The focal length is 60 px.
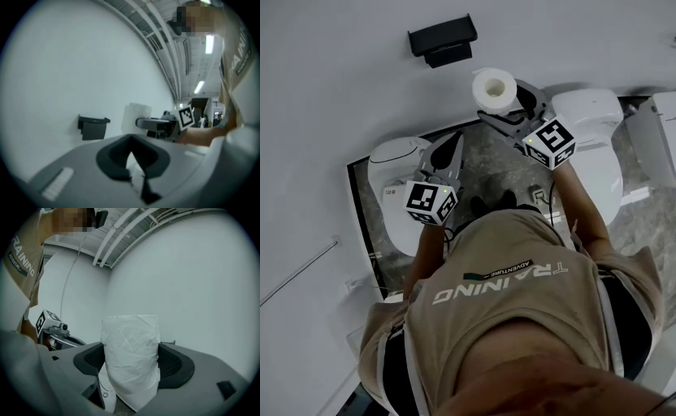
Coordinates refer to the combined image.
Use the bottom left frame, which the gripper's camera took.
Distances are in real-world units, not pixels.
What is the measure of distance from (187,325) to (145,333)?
325mm

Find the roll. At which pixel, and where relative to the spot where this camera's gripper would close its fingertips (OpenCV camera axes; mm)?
(130, 358), offset (8, -2, -49)

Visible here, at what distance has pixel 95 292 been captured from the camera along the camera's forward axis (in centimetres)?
113.3

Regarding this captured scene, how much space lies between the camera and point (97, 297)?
3.746ft

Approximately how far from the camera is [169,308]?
0.326 m

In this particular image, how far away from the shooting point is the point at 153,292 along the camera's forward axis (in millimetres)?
422

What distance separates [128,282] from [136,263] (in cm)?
26.9

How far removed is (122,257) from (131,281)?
939 mm

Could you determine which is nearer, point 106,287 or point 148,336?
point 148,336

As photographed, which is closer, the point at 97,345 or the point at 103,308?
the point at 97,345

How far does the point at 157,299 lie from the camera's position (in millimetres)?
391

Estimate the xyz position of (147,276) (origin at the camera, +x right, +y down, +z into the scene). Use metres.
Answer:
(0.151, -0.314, 0.494)

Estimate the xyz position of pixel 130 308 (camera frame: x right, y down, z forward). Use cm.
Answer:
(-0.1, -2.6, 58.6)

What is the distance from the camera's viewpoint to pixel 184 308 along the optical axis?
0.263 meters

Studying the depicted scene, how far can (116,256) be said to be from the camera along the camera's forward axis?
4.111ft

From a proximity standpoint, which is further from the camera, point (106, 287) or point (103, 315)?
point (106, 287)

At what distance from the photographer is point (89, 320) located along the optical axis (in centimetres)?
97.9

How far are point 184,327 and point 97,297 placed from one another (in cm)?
135.8
